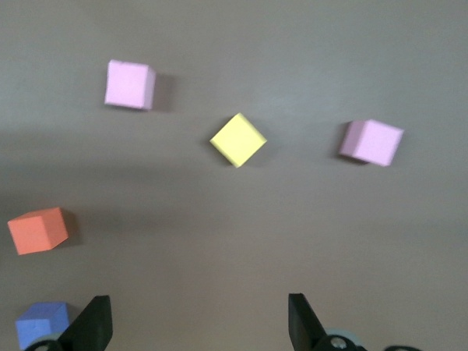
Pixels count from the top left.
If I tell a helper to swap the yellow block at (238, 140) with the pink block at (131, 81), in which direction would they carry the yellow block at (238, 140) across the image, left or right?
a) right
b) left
b) left
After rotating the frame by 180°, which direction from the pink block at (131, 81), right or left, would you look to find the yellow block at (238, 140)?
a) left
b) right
a) left
